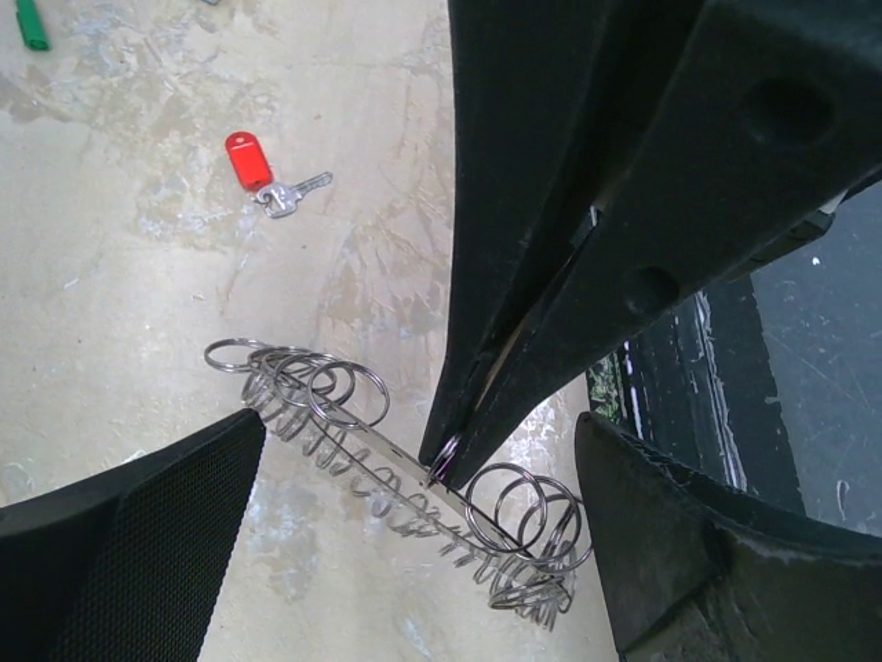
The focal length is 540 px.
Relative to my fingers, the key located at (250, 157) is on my left.
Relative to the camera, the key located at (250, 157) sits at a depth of 365 mm.
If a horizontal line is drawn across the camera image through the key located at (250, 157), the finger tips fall below it.
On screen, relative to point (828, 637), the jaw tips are higher.
